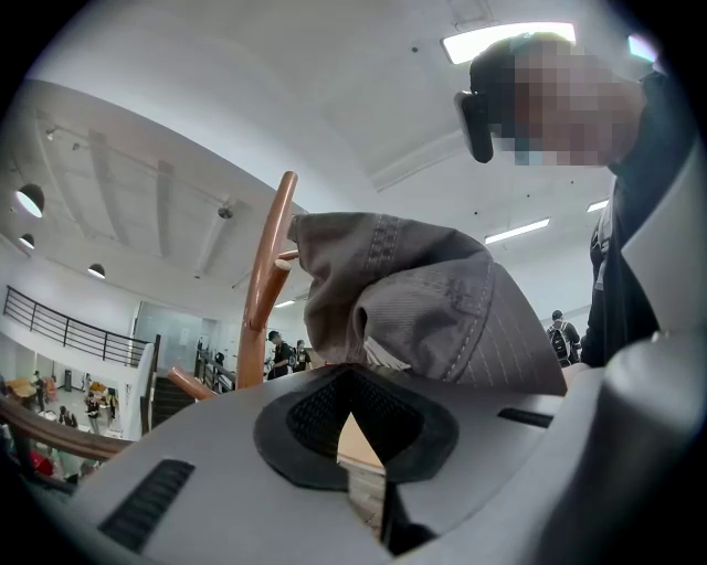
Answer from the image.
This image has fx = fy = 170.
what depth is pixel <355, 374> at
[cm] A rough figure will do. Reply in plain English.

Seen from the camera, pixel <355, 374> lies at a depth of 9 centimetres.

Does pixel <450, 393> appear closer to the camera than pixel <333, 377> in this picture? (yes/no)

yes

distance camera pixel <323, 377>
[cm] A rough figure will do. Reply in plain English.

Measured from the camera, pixel <323, 377> is 8 centimetres away.

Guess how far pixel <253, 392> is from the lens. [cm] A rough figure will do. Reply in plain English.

Pixel <253, 392> sits 6 centimetres from the camera.

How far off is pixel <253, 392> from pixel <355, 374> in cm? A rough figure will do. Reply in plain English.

The vector from pixel <355, 374> to pixel <253, 392> has a length of 6 centimetres.

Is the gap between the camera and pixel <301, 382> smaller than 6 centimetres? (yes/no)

no

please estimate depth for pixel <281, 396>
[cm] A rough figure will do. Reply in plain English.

The depth of pixel <281, 396> is 6 centimetres.

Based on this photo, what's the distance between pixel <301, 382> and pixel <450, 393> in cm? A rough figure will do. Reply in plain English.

Taking depth into account, pixel <301, 382> and pixel <450, 393> are 7 centimetres apart.

